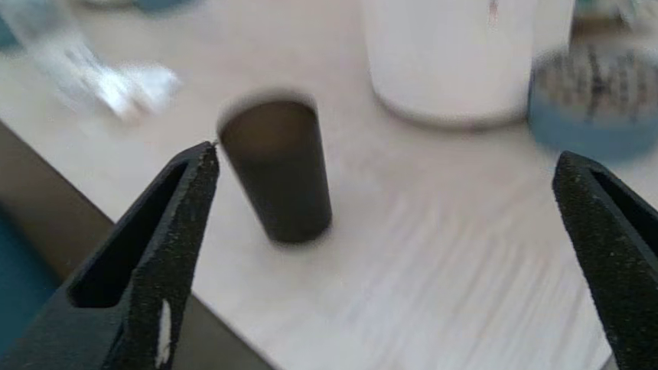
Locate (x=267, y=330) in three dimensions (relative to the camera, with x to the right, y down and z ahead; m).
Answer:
(-0.047, 0.113, 0.386)

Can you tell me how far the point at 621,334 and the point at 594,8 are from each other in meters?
0.590

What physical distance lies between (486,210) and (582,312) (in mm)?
118

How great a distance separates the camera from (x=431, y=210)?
1.454ft

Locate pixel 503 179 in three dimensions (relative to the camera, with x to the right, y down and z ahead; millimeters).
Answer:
(161, -5, 455)

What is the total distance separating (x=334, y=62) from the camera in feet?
2.206

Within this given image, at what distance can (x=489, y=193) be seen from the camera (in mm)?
446

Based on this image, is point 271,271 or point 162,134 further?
point 162,134

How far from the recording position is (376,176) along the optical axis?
1.606 feet

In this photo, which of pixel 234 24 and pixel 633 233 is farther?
pixel 234 24

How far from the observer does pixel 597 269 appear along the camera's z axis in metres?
0.108

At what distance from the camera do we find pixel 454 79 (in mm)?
466

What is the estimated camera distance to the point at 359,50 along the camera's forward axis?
68.1 centimetres

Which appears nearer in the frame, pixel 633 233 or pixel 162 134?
pixel 633 233

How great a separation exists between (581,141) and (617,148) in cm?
3.2

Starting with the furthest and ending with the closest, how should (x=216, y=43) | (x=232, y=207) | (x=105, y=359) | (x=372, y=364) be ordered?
1. (x=216, y=43)
2. (x=232, y=207)
3. (x=372, y=364)
4. (x=105, y=359)

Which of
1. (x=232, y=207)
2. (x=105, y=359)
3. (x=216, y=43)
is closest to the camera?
(x=105, y=359)

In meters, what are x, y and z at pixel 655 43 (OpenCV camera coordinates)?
(0.391, -0.169, 0.580)

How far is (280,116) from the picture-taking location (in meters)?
0.396

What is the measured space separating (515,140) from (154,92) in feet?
1.480

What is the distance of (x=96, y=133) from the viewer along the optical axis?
63.7cm

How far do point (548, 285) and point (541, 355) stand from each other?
5.9cm

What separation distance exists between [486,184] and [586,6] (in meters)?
0.285
